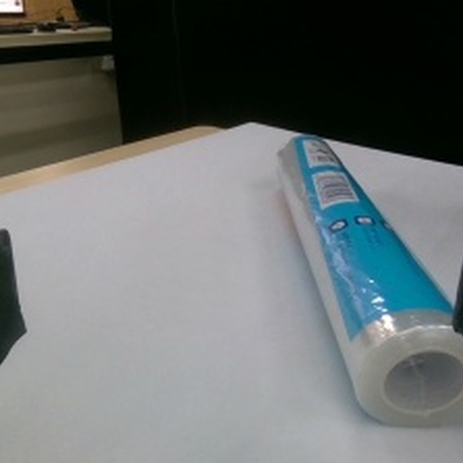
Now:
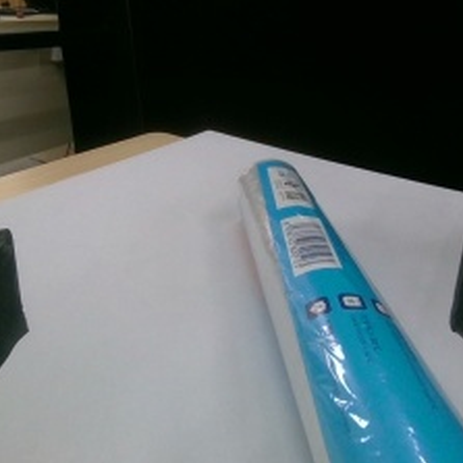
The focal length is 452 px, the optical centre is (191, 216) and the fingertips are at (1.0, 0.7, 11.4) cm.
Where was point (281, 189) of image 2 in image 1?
[313, 154]
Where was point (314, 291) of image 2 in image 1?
[336, 216]
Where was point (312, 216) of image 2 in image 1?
[338, 172]
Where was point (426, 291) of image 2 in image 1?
[439, 241]
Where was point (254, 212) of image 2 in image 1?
[290, 174]
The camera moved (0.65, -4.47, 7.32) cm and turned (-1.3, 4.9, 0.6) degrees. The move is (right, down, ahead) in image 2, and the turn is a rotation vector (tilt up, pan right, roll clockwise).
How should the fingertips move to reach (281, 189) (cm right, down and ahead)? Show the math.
In image 1: (313, 154)
Lens distortion: small
Without the rotation = (313, 154) rotated by (1.3, -4.9, -0.6) degrees = (272, 144)
Disparity in y = 144 - 189 = -45 px
Pixels from centre = 144 - 216 = -72 px
Depth = (focal length * move down - pixels from centre * move ahead) / disparity = (452 * (-4.47) - (-72) * 7.32) / (-45) = (-2020.44 - (-527.04)) / (-45) = -1493.4 / (-45) = 33.2 cm
Right of the camera = (x - centre x) * depth / focal length = (281 - 191) * 33.2 / 452 = 6.6 cm
Down from the camera = (y - centre y) * depth / focal length = (189 - 216) * 33.2 / 452 = -2.0 cm
From the fingertips = (right, down, depth) - fingertips = (6.6, -2.0, 33.2) - (1.0, 0.7, 11.4) = (5.6, -2.7, 21.8) cm
Between the fingers? no
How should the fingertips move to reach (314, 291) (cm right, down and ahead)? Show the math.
In image 1: (336, 216)
Lens distortion: small
Without the rotation = (336, 216) rotated by (1.3, -4.9, -0.6) degrees = (294, 205)
Disparity in y = 205 - 291 = -86 px
Pixels from centre = 205 - 216 = -11 px
Depth = (focal length * move down - pixels from centre * move ahead) / disparity = (452 * (-4.47) - (-11) * 7.32) / (-86) = (-2020.44 - (-80.52)) / (-86) = -1939.92 / (-86) = 22.6 cm
Right of the camera = (x - centre x) * depth / focal length = (314 - 191) * 22.6 / 452 = 6.2 cm
Down from the camera = (y - centre y) * depth / focal length = (291 - 216) * 22.6 / 452 = 3.8 cm
From the fingertips = (right, down, depth) - fingertips = (6.2, 3.8, 22.6) - (1.0, 0.7, 11.4) = (5.2, 3.1, 11.2) cm
Between the fingers? no
